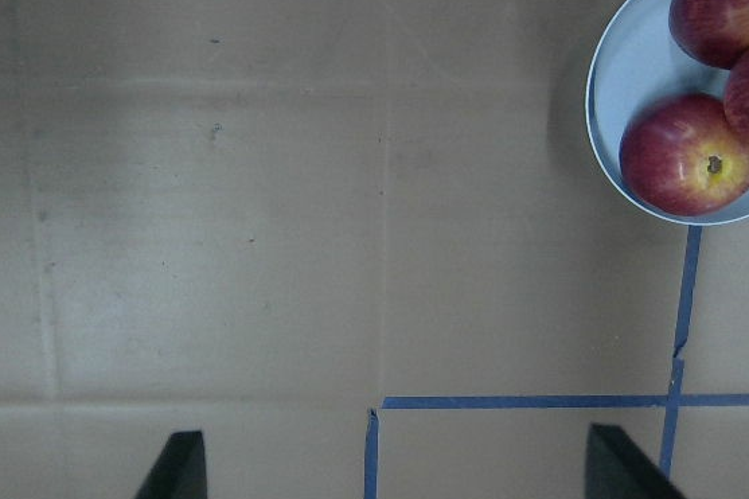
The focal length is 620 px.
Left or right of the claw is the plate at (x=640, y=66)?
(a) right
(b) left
a
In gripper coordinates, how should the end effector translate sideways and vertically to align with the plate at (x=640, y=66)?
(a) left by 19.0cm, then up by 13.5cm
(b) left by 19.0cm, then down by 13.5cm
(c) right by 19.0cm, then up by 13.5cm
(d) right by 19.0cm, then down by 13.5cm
c
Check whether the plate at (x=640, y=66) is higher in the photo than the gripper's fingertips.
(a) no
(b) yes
b
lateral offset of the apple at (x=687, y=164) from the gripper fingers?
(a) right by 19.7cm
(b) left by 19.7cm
a
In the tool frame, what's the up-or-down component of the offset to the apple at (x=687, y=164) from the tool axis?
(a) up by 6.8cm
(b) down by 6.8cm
a
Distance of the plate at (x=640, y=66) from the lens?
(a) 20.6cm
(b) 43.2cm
b
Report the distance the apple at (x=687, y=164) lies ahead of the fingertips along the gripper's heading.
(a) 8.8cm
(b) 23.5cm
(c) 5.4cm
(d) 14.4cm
b
